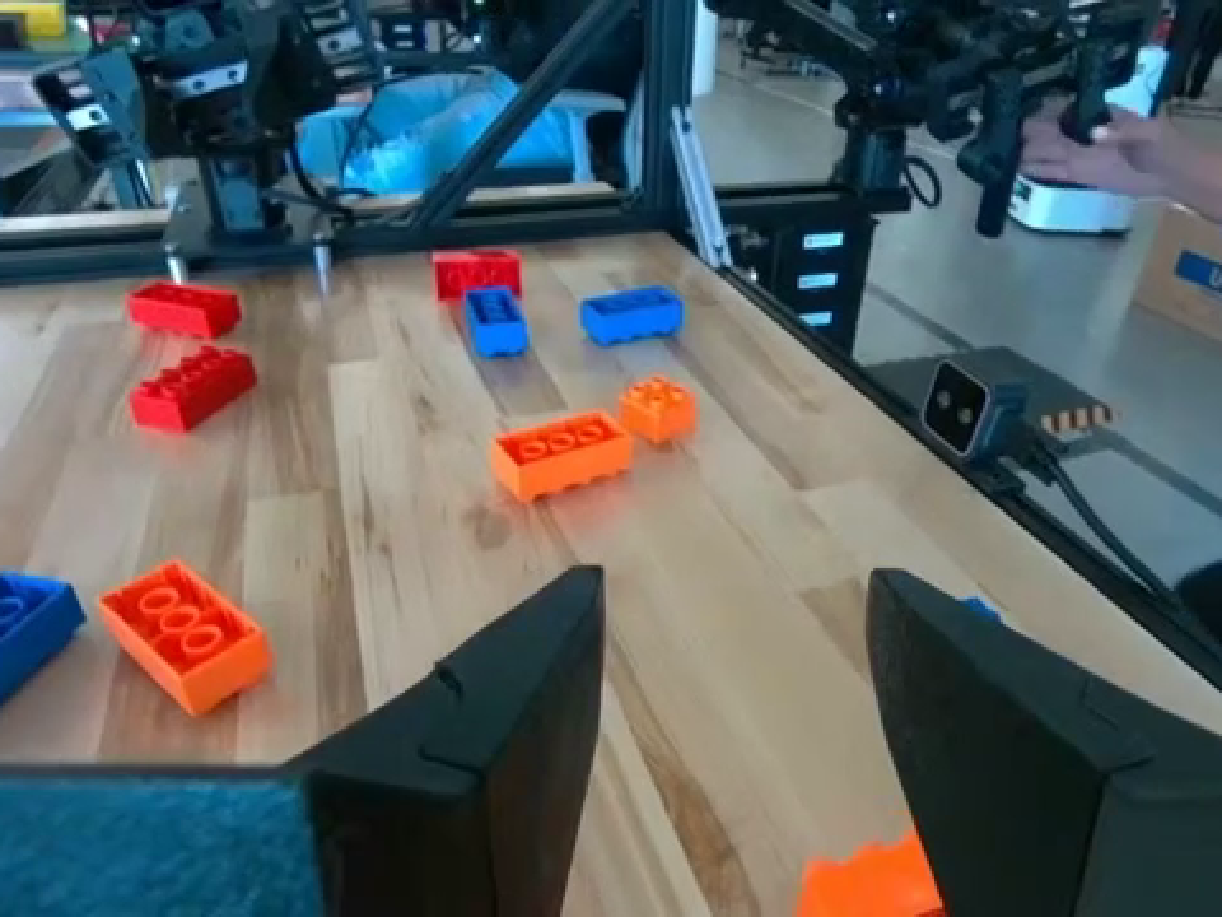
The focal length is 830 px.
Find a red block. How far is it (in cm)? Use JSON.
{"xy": [207, 380], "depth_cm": 47.2}
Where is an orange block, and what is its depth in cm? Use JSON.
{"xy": [192, 638], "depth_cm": 30.1}
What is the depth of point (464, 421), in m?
0.482
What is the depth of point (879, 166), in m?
0.862
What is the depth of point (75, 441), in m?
0.443
